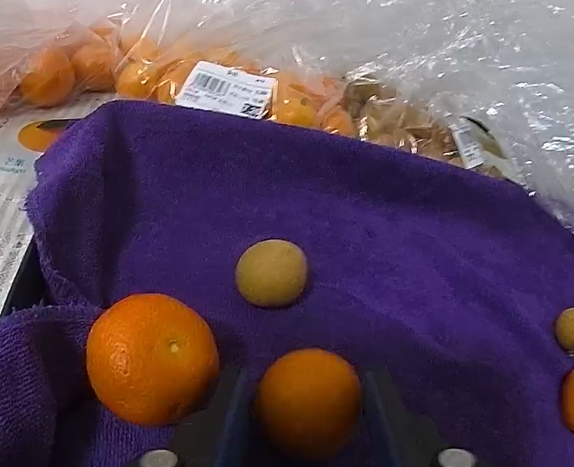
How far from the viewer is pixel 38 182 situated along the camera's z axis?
0.497ft

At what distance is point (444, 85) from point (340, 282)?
0.613ft

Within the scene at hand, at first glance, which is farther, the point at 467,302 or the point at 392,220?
the point at 392,220

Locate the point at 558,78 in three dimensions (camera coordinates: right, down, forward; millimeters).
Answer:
(203, -122, 266)

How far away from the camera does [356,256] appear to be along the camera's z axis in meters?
0.208

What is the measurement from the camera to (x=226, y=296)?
0.169 m

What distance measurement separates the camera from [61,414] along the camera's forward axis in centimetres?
10.8

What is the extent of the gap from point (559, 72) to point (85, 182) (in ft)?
1.047

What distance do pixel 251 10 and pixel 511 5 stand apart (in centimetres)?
19.5

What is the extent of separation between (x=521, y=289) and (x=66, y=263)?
0.234 metres

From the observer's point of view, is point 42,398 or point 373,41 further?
point 373,41

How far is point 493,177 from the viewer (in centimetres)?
25.5

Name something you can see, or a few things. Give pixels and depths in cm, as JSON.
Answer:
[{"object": "purple towel", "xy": [384, 231], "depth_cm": 23.1}, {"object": "small orange", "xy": [308, 403], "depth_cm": 10.9}, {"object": "bigger orange", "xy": [151, 357], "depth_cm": 10.9}, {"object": "yellow-green round fruit", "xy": [272, 271], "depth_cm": 16.0}]

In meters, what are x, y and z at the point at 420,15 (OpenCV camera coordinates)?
(0.102, -0.174, 0.297)

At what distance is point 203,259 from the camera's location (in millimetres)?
181

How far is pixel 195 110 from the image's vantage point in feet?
0.689

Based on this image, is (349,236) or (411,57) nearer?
(349,236)

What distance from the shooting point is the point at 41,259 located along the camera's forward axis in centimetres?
12.5
